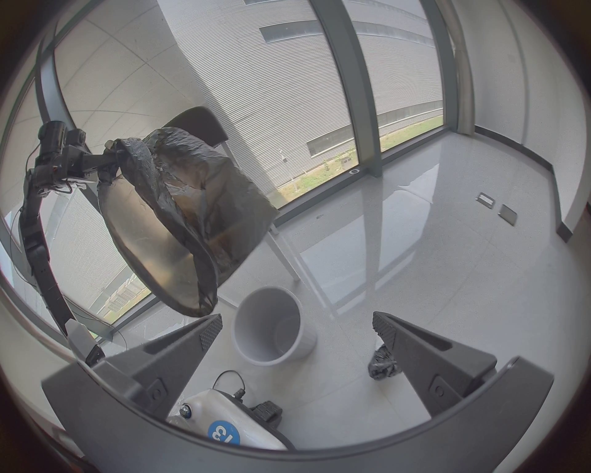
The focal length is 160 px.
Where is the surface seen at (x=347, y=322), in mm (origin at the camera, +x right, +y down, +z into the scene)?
(195, 320, 537)

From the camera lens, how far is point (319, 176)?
106.4 centimetres

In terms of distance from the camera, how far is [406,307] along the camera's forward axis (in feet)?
1.584

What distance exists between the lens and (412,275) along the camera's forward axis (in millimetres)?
547

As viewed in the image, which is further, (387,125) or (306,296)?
(387,125)

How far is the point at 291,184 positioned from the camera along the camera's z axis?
1.018 metres

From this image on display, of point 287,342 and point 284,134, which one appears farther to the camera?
point 284,134

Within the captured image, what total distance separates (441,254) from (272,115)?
3.539 ft

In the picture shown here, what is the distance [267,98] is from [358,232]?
86.5 centimetres

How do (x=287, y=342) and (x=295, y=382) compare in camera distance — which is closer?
(x=295, y=382)

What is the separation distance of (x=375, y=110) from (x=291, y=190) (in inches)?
29.20

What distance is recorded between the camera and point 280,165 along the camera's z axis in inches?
36.16

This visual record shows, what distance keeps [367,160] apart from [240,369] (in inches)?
55.88

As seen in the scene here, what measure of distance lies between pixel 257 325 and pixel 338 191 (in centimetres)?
95.7

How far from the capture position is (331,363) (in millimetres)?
460

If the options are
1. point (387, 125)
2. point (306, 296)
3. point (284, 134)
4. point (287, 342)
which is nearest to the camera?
point (287, 342)

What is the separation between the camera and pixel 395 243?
26.53 inches

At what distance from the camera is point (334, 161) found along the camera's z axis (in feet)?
3.403

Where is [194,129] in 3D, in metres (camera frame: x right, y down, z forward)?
(-0.419, -0.446, 0.516)

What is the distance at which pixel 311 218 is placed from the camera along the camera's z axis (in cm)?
99.9

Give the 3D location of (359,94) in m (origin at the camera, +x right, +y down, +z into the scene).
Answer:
(0.373, -0.822, 0.691)

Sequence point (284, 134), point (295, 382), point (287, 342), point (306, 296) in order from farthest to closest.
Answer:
point (284, 134) → point (306, 296) → point (287, 342) → point (295, 382)

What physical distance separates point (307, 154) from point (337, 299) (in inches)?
33.36
